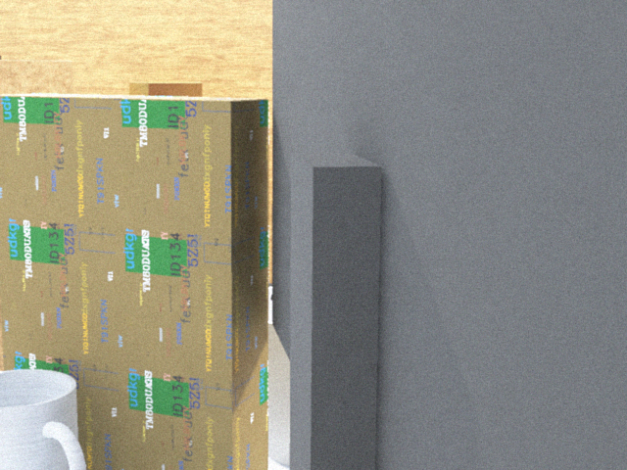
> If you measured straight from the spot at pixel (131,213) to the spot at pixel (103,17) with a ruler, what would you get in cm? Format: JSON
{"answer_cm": 392.6}
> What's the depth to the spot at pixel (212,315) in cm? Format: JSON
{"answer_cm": 65.1}
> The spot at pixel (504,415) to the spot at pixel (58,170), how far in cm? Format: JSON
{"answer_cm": 51.0}
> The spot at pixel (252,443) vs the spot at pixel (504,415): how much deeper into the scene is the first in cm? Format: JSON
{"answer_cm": 45.7}
